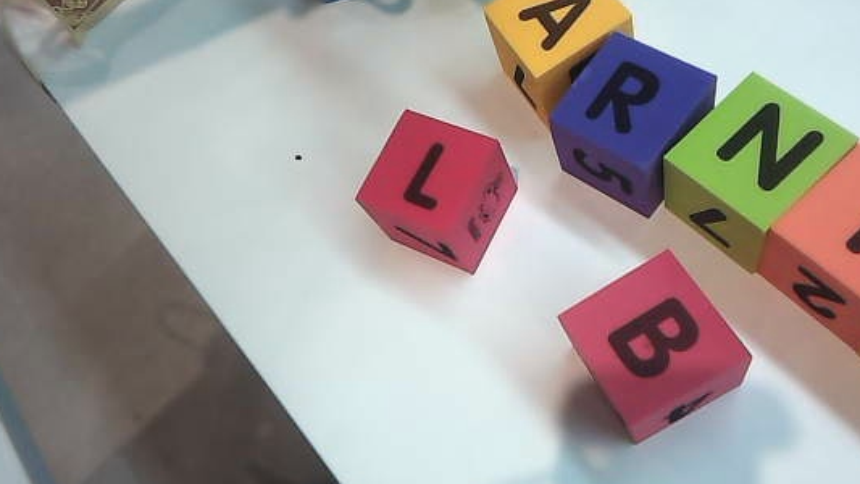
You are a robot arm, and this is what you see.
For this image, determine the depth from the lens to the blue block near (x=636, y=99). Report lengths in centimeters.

Roughly 31.0 cm from the viewpoint.

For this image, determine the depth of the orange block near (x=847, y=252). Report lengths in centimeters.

Roughly 26.5 cm from the viewpoint.

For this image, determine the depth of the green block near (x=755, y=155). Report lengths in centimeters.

Roughly 28.7 cm from the viewpoint.

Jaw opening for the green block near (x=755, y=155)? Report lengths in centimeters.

Approximately 6.6 cm.

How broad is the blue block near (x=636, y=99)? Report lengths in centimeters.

The blue block near (x=636, y=99): about 5.1 cm.

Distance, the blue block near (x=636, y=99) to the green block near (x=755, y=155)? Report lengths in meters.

It's about 0.053 m.

